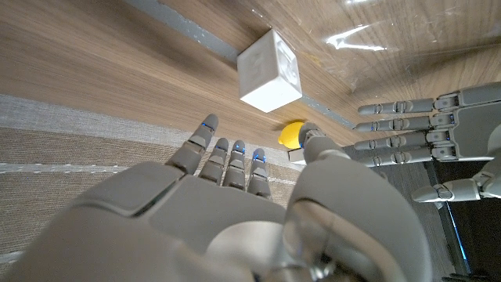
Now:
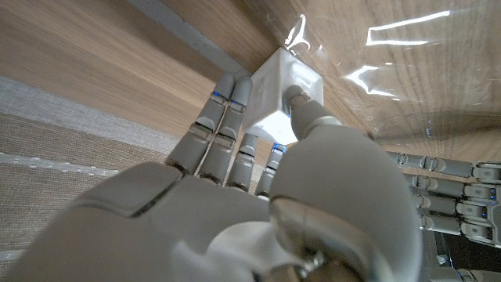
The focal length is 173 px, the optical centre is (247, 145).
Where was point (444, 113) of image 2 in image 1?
[403, 58]
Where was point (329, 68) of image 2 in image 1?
[304, 36]
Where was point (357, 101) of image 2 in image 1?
[331, 61]
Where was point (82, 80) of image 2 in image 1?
[97, 88]
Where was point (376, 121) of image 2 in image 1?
[351, 76]
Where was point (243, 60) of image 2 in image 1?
[234, 43]
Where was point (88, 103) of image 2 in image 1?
[101, 111]
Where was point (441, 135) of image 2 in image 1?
[407, 79]
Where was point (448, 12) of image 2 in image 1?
out of view
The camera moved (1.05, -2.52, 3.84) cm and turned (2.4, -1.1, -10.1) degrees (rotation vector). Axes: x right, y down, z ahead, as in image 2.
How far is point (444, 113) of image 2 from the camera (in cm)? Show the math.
Same point in image 1: (403, 58)
Lens distortion: small, but non-square pixels can throw off triangulation
Depth by eye ≈ 18.0 cm
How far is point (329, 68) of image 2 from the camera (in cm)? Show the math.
Same point in image 1: (304, 36)
Lens distortion: small, but non-square pixels can throw off triangulation
Depth by eye ≈ 14.4 cm
